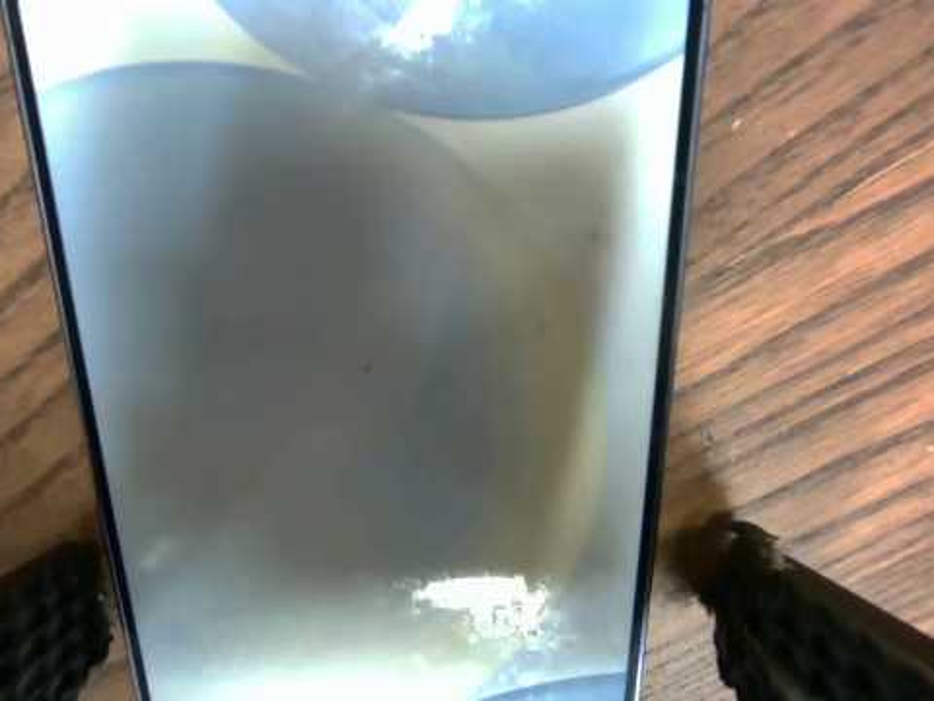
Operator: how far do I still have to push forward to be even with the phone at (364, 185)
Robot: 0.9 cm
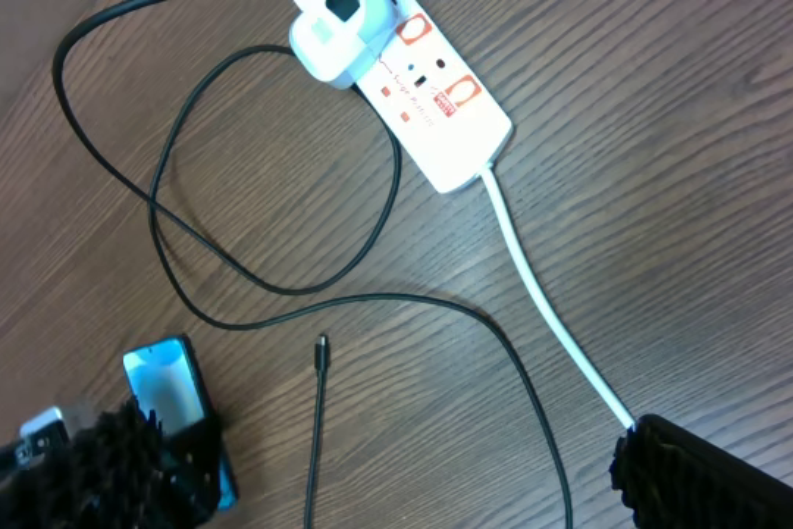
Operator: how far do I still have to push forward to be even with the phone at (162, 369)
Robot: 27.0 cm
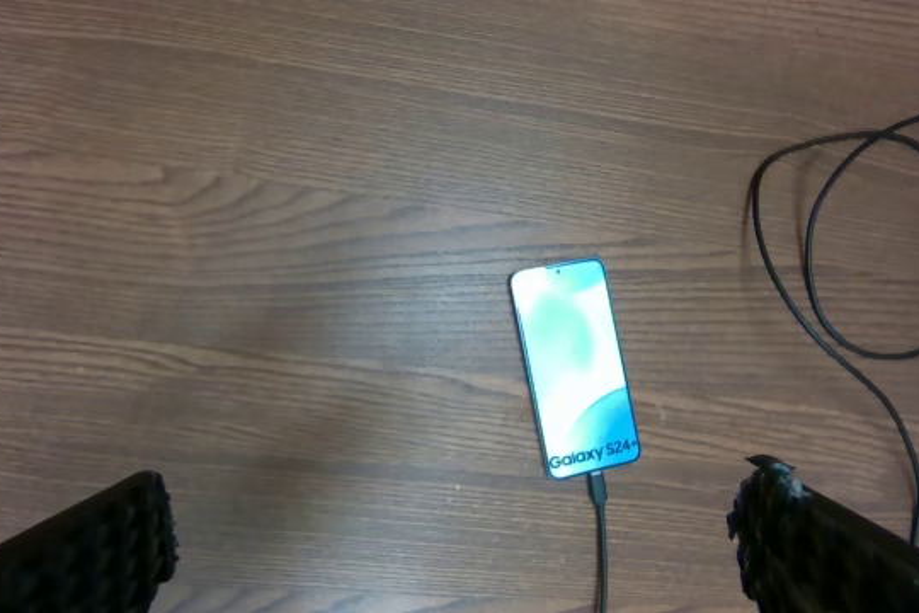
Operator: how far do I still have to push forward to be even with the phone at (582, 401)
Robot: 27.1 cm
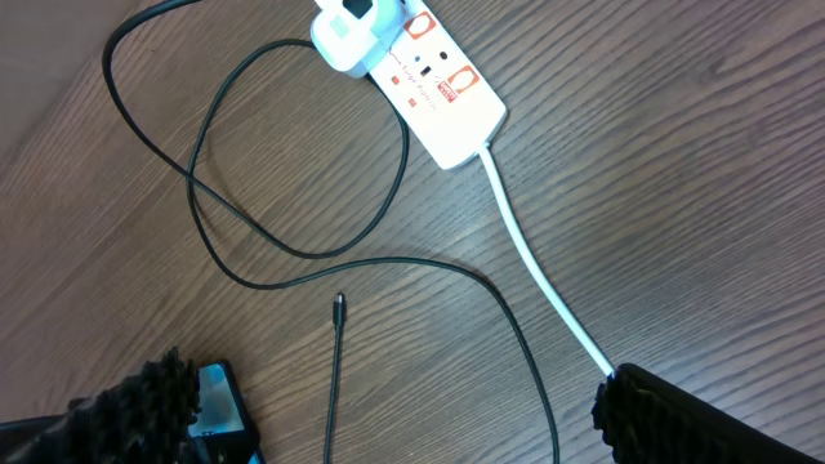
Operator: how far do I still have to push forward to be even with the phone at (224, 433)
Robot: 19.7 cm
